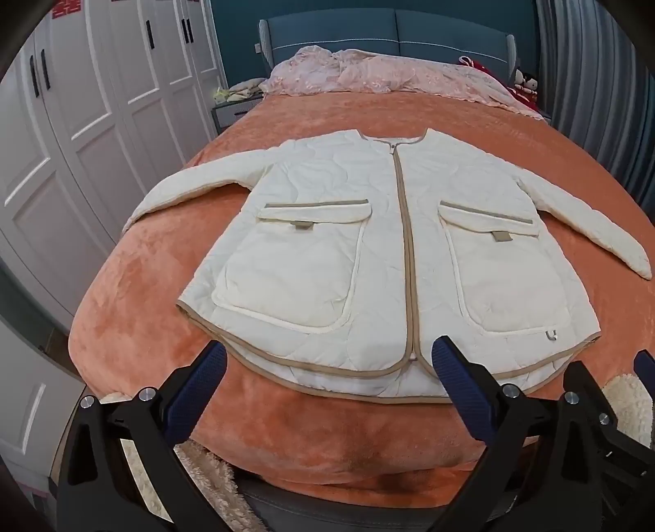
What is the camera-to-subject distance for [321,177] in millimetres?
417

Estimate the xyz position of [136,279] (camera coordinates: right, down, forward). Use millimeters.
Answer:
(-304, 19, 318)

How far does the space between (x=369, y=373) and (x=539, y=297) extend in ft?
0.692

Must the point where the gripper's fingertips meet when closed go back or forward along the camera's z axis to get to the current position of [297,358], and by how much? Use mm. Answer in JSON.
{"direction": "forward", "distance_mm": 81}

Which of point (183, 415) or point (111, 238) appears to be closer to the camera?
point (183, 415)

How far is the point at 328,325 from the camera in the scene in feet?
0.751

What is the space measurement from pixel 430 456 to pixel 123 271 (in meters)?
0.501

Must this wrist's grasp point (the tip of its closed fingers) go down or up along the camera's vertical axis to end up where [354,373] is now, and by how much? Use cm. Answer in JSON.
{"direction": "down", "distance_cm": 5.4}

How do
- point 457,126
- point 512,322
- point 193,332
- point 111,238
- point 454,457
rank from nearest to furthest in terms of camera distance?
1. point 454,457
2. point 512,322
3. point 193,332
4. point 457,126
5. point 111,238

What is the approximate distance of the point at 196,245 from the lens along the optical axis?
1.180ft

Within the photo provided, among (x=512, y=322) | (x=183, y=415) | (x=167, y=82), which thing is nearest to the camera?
(x=183, y=415)

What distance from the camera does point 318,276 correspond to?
26.7 centimetres

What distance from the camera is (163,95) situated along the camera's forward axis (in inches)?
38.04

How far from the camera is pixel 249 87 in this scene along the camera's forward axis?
4.565ft

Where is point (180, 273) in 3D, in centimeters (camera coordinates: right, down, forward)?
(-21.2, 0.9, 32.0)

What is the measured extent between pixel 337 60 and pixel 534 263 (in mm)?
1459

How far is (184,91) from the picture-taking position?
3.723 feet

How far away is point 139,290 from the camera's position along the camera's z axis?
11.89 inches

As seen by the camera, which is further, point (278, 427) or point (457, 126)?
point (457, 126)

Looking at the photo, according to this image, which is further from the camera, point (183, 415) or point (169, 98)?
point (169, 98)

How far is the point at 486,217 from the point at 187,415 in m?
0.386

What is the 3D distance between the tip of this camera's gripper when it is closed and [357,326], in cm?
10.1

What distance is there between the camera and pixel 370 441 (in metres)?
0.176

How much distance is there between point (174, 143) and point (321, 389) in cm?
158.3

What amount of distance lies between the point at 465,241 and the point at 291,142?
1.449 feet

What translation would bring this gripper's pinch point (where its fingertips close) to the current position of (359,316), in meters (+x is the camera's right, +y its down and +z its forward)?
(0.030, 0.011, 0.102)

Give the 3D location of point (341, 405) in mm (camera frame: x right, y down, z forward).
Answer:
(12, 122, 198)
